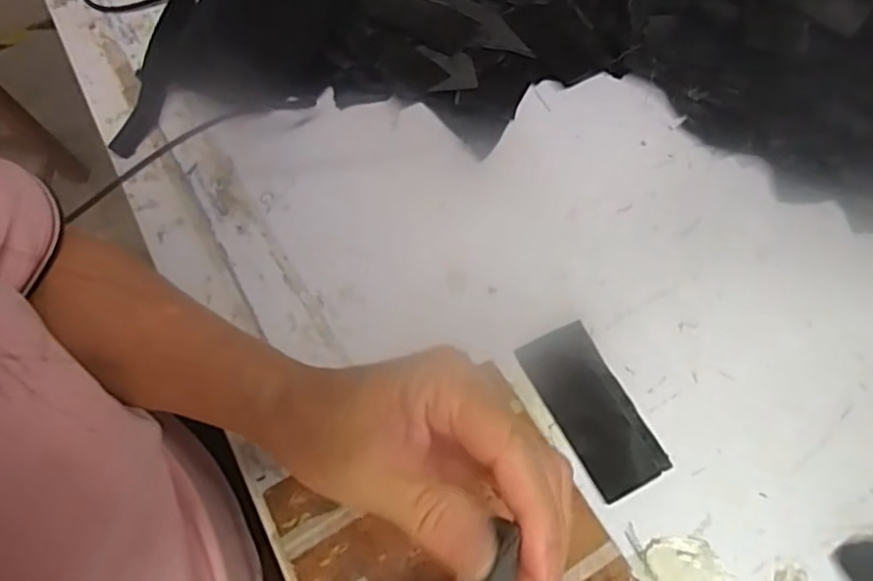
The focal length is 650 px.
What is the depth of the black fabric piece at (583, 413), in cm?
44.7
